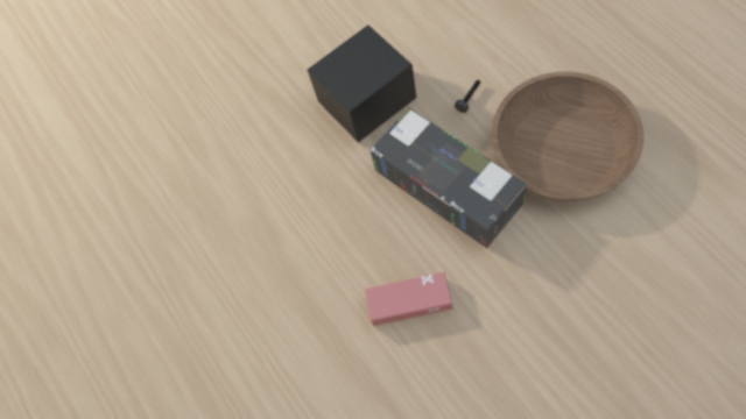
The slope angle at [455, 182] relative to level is 0 deg.
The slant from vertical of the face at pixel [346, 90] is 90 deg.
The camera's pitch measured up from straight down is 26 deg.
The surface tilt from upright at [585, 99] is 41 deg.
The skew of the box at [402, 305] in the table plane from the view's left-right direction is 10 deg.
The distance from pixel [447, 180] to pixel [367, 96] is 90 mm.
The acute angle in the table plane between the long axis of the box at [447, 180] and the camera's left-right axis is 40 deg.
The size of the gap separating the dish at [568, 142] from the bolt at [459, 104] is 28 mm.
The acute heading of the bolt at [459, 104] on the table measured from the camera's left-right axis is 57 deg.
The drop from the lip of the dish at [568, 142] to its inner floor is 20 mm.
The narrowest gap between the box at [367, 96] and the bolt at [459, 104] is 32 mm.
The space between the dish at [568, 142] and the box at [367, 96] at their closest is 69 mm.
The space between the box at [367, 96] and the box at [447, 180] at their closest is 21 mm.
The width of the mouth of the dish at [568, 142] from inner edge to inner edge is 102 mm.
